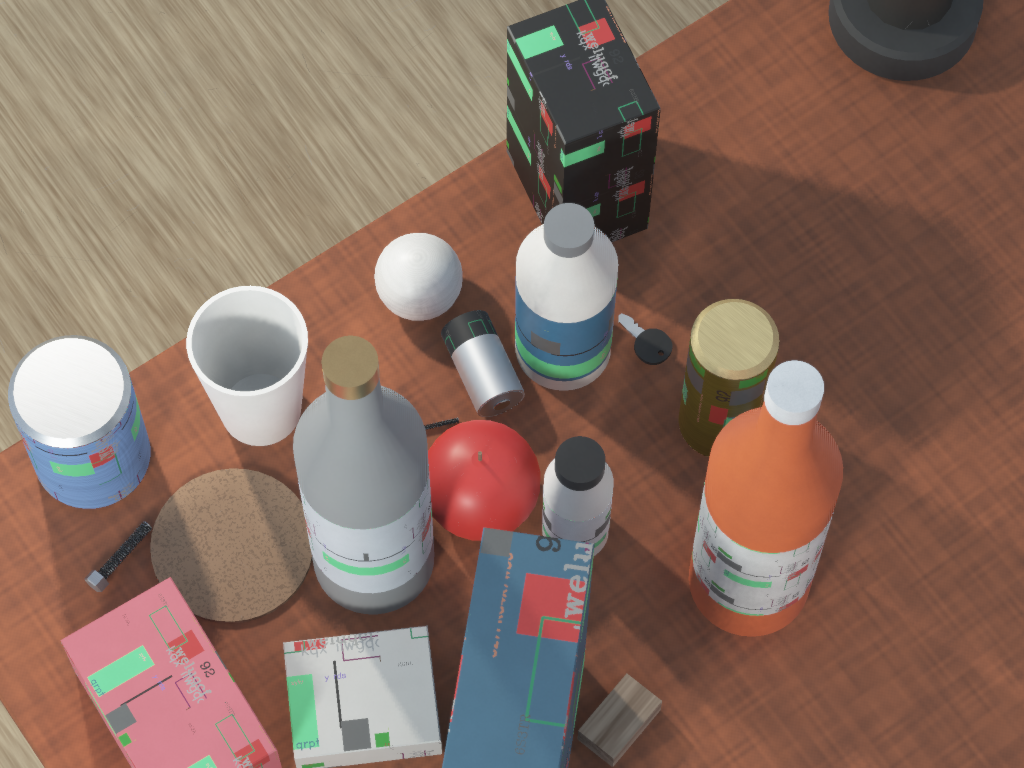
- spatial distance the cup seen at (251, 358) to the block seen at (619, 720): 0.33m.
- measured depth of the cup seen at (251, 358): 1.78m.
- distant one of the surface at (4, 433), the ball seen at (418, 276): The surface at (4, 433).
